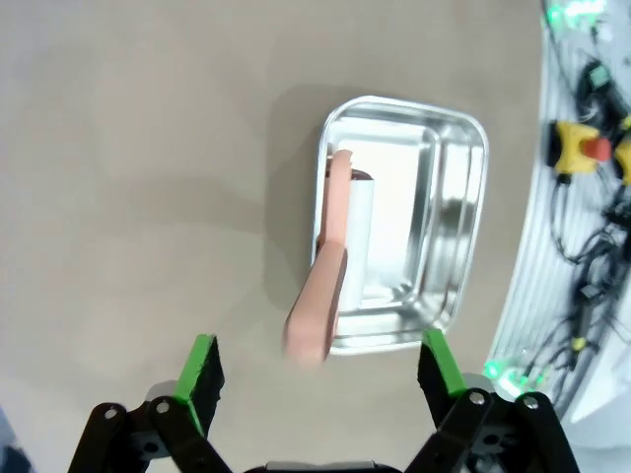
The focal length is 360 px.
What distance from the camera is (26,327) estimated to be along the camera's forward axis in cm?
25.3

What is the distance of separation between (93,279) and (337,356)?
0.770 feet

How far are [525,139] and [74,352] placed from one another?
1.590 ft

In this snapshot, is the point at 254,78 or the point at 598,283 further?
the point at 598,283

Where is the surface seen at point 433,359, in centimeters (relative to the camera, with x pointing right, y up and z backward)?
(4.4, -4.4, -12.4)

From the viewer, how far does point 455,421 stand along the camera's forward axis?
8.8cm

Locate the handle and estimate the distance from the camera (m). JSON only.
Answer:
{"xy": [318, 301], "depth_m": 0.149}

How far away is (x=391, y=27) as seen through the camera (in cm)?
24.7

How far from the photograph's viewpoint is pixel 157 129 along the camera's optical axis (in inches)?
9.31

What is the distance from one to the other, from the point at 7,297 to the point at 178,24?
11.04 inches

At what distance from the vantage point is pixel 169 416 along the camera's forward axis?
94mm

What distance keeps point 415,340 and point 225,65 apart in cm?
25.9

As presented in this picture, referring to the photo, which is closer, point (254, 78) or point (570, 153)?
point (254, 78)

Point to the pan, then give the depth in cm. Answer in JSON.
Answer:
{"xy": [455, 227], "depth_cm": 27.6}

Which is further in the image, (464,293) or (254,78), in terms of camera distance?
(464,293)

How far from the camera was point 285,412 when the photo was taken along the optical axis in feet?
1.132

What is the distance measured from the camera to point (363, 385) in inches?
14.03

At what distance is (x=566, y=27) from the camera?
0.414 meters

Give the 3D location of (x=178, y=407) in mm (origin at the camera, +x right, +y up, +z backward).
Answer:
(-42, -52, -99)
